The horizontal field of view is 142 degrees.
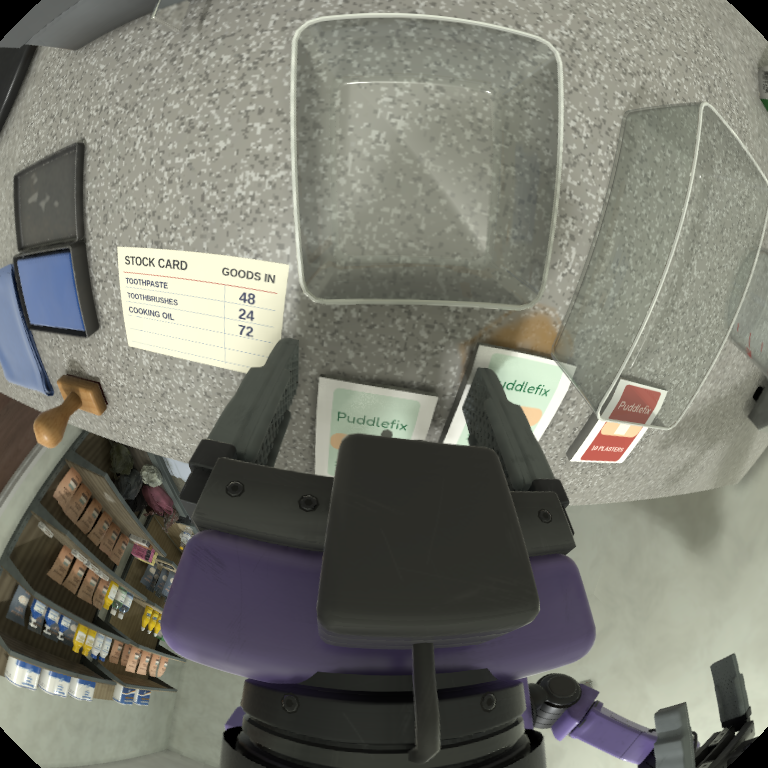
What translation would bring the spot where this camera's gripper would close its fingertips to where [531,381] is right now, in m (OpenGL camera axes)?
(0.092, -0.003, -0.023)

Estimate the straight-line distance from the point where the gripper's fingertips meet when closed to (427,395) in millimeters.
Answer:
42

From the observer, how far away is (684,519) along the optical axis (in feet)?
1.59

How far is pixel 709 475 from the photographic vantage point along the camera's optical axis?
0.29 meters

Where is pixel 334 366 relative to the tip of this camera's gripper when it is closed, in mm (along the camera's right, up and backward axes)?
(-31, 6, -29)

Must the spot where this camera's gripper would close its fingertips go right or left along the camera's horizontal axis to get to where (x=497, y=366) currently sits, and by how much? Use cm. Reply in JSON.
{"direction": "right", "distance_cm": 6.7}

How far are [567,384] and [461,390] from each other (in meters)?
0.07

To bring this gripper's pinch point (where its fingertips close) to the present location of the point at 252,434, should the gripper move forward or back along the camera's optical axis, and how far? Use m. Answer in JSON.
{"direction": "back", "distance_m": 0.066}

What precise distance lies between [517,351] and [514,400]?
0.03m

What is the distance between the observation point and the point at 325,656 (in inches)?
1.48

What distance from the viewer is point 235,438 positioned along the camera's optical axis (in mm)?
87

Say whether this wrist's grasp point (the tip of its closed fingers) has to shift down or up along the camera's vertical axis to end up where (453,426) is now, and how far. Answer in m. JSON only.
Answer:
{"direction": "down", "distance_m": 0.032}

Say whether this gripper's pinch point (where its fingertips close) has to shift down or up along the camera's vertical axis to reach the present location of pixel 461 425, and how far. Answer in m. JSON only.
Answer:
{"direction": "down", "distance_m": 0.032}

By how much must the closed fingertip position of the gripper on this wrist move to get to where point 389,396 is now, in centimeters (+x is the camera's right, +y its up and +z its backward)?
(0.2, -1.2, -3.2)

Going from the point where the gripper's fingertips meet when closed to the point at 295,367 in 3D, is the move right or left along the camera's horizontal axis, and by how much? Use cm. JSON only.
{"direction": "left", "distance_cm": 4.4}

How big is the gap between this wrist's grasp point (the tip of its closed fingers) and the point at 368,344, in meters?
0.03

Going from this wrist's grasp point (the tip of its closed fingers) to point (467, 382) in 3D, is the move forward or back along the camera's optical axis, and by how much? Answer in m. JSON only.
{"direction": "forward", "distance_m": 0.035}

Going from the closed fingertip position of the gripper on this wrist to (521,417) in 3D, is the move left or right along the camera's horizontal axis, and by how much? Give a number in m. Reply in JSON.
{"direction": "right", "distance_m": 0.057}

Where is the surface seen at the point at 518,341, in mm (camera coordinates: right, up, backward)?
(81, 26, -175)
